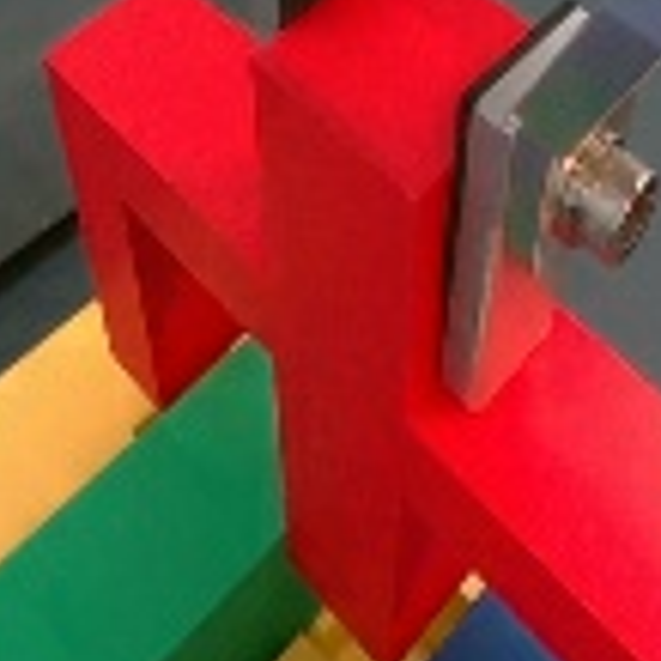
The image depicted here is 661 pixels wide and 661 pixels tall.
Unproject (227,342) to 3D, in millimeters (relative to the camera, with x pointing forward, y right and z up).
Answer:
(231, -25, -3)

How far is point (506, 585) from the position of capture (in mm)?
135

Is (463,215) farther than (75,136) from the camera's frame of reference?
No

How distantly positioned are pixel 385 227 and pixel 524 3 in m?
0.364

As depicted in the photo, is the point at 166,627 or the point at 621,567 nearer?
the point at 621,567

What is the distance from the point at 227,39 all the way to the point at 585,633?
10.6 centimetres

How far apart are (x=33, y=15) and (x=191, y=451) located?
197 mm

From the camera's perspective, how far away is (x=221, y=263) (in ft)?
0.536

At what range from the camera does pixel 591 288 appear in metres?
0.359

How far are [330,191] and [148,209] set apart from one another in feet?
0.190

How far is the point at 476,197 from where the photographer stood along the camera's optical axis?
115mm

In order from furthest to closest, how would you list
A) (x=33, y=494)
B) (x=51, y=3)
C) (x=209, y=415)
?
(x=51, y=3), (x=33, y=494), (x=209, y=415)

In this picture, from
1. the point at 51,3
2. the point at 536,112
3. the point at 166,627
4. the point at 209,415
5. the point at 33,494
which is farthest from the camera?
the point at 51,3

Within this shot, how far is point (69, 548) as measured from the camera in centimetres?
19.1

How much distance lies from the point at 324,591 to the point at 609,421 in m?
0.075

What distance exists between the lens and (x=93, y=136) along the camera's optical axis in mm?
180

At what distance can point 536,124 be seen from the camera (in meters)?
0.107

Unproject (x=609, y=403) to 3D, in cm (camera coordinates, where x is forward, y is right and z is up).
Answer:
(14.0, 4.1, -0.8)

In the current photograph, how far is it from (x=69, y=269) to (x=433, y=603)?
0.211 metres

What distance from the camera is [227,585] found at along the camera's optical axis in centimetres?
18.9

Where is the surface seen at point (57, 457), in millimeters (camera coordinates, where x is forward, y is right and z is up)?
(240, -69, -24)

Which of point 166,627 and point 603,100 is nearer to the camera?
point 603,100

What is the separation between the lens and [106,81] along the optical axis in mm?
177
